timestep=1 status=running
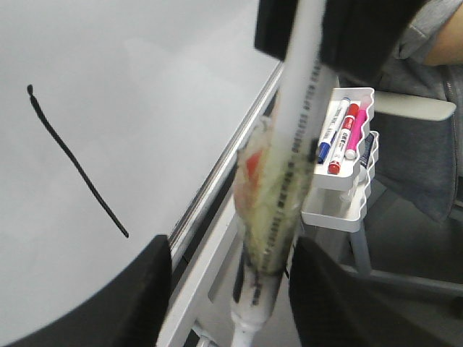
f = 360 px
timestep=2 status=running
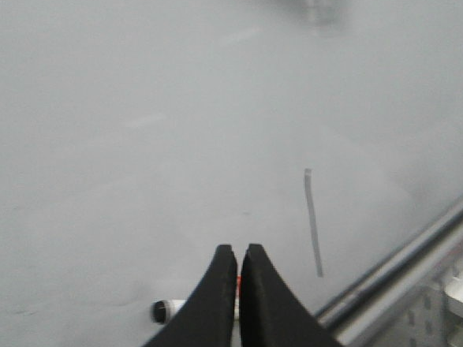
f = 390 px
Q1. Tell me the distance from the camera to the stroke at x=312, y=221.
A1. 33.3 centimeters

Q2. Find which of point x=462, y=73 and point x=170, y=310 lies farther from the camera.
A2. point x=462, y=73

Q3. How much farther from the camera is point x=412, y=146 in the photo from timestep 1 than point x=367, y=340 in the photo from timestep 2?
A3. 19.9 centimeters

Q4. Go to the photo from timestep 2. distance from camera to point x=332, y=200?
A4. 34.3 centimeters

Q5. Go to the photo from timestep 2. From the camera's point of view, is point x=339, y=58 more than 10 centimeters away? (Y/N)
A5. Y

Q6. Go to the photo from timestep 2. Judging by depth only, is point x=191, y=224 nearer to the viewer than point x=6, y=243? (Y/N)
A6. N

